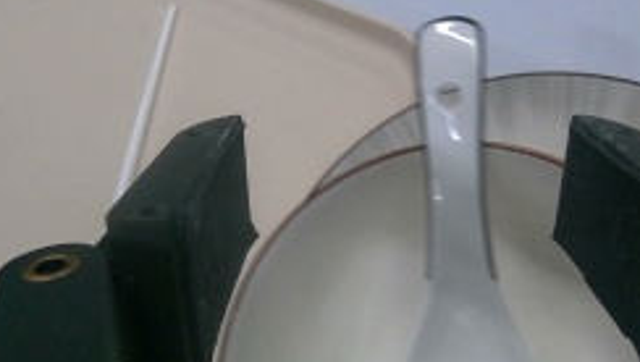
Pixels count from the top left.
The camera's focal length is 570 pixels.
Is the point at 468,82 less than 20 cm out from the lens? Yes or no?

Yes

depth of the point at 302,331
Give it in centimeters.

15.8

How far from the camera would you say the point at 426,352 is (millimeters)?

157

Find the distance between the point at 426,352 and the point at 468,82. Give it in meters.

0.075

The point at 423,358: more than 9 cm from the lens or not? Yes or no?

Yes

